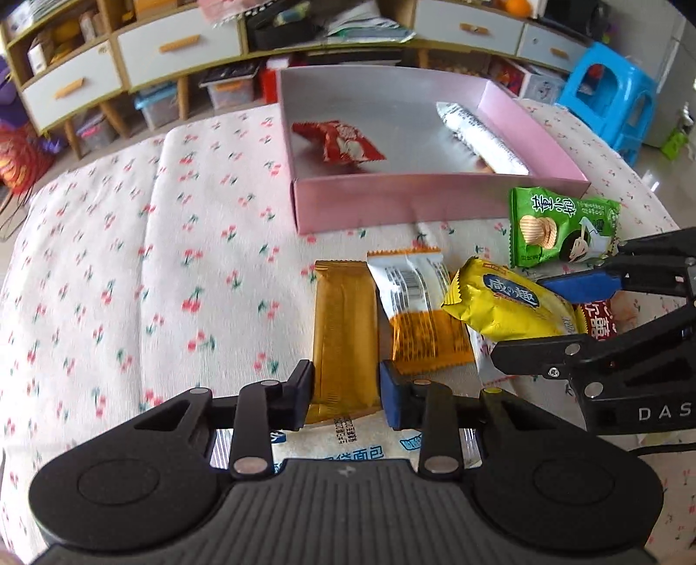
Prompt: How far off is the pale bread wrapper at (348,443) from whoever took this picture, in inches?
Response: Roughly 5.9 in.

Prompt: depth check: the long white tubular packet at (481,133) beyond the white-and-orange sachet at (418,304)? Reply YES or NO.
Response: YES

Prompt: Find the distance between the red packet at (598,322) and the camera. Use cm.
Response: Depth: 15.7 cm.

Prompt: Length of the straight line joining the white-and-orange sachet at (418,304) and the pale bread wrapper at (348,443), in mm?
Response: The distance is about 82 mm.

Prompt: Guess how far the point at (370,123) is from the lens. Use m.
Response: Roughly 0.291 m.

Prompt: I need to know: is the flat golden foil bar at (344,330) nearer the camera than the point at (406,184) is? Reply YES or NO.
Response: YES

